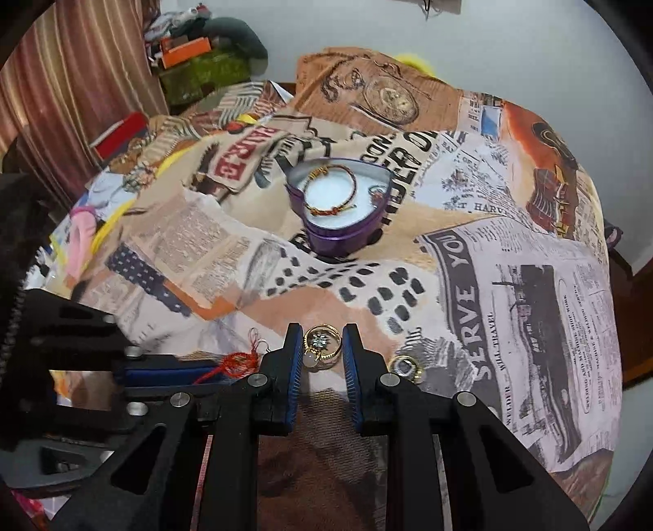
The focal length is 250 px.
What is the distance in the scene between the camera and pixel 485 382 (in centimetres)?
11.2

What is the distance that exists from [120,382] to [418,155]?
0.354m

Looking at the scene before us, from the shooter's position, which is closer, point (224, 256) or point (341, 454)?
point (341, 454)

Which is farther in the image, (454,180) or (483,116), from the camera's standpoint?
(483,116)

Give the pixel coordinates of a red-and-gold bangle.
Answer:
(333, 192)

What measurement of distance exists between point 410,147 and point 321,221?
0.581 ft

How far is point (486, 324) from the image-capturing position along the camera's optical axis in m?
0.135

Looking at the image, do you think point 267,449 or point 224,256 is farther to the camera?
point 224,256

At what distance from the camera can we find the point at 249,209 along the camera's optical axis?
254 mm

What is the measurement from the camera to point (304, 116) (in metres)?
0.434

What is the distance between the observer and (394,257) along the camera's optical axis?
16.9 centimetres

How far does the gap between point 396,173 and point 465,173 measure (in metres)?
0.094

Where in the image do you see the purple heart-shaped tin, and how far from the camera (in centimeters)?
(339, 213), 20.8 centimeters

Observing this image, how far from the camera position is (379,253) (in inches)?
7.53

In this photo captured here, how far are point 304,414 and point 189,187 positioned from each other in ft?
0.961

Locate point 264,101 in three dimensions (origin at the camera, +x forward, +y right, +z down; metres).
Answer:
(0.769, -0.199, -0.621)

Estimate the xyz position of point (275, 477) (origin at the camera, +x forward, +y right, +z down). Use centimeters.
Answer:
(8.0, -1.8, 8.9)

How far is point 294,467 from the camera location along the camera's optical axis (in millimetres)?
84

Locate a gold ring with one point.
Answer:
(323, 347)

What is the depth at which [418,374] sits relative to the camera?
4.62 inches
